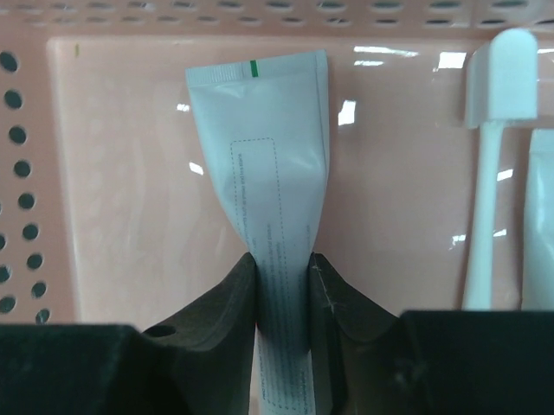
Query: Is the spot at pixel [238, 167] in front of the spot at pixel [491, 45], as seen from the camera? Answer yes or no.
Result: No
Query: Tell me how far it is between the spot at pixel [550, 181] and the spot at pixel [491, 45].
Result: 0.048 m
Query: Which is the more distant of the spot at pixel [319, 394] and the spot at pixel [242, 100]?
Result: The spot at pixel [242, 100]
